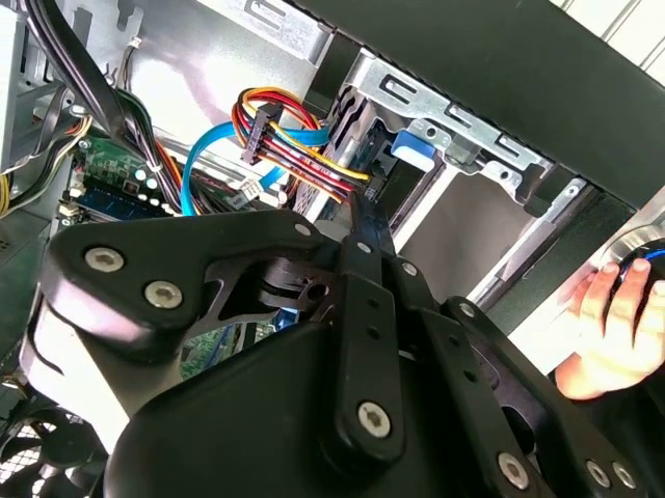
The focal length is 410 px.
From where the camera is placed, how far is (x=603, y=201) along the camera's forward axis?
5.98 inches

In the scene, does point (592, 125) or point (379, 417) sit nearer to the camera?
point (379, 417)

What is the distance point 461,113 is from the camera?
138 millimetres

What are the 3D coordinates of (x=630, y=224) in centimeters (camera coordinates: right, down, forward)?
(26.6, -2.0, 36.3)

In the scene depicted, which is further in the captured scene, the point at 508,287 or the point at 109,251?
the point at 508,287

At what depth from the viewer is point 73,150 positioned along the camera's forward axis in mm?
291

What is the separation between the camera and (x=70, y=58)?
0.164 m

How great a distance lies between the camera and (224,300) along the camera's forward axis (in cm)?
9.9

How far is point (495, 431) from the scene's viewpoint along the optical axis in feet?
0.239

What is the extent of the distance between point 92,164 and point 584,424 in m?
0.332

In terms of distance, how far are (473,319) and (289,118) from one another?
0.225 metres

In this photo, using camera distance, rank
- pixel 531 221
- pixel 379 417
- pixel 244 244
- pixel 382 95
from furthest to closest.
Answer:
pixel 531 221 → pixel 382 95 → pixel 244 244 → pixel 379 417

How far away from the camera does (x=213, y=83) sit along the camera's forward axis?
0.950 ft

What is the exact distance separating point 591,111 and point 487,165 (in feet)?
0.124

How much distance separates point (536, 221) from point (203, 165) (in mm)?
243

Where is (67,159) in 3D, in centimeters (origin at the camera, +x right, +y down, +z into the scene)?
(-19.8, -6.6, 30.6)

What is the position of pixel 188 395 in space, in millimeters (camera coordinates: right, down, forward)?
(-21, 22, 62)

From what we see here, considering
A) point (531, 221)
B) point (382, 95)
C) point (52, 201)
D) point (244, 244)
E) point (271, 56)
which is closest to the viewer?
point (244, 244)

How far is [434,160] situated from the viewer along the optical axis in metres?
0.162

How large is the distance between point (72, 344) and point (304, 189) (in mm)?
169

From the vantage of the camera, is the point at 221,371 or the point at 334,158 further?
the point at 334,158

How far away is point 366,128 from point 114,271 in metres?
0.122

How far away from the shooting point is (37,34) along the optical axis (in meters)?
0.159
